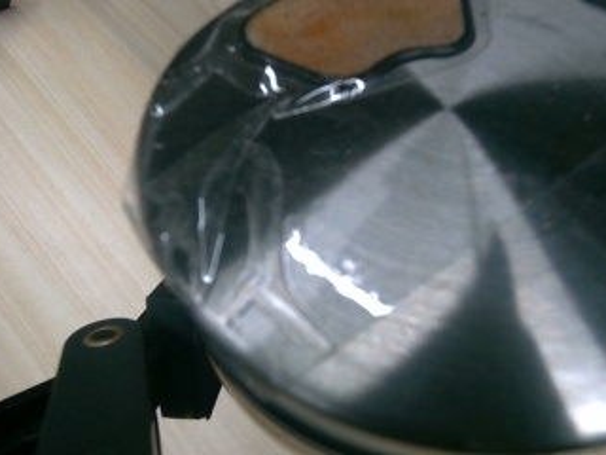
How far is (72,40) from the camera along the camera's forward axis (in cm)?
30.0

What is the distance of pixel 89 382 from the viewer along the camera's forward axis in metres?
0.06

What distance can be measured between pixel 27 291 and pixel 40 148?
0.09m

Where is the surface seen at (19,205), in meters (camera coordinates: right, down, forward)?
(-0.183, -0.014, 0.279)

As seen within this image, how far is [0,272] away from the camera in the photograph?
0.888 feet

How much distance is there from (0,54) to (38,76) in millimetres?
31

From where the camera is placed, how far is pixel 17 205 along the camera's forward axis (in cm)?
27.9

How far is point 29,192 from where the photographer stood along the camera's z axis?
0.28 m

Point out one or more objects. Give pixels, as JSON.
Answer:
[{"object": "brushed-metal lid", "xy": [459, 236]}]

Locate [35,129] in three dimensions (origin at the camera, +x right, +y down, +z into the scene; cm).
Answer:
(-18.0, -6.6, 28.9)

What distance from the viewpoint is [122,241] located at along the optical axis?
0.905 feet

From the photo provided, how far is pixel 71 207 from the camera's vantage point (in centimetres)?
27.9

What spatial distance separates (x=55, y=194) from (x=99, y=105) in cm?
6.7

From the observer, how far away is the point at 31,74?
11.64 inches
